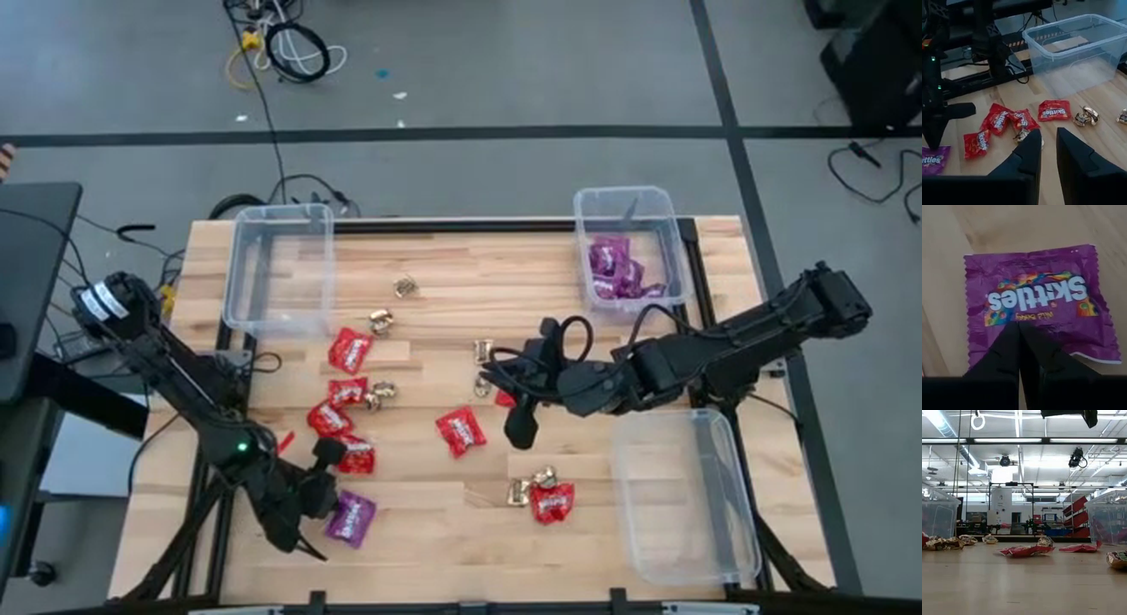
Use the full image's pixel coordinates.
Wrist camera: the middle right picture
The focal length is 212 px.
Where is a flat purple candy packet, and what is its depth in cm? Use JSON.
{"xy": [1039, 308], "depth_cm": 11.7}
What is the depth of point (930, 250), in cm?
14.9
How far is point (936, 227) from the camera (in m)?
0.15
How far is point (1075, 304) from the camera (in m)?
0.12
